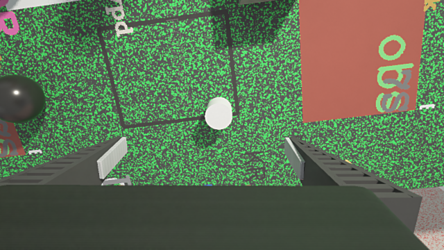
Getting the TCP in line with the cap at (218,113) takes 0.6cm right and 0.0cm up.
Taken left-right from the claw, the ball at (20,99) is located 14.7cm left.
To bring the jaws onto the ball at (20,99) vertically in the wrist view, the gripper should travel 1.4cm up.
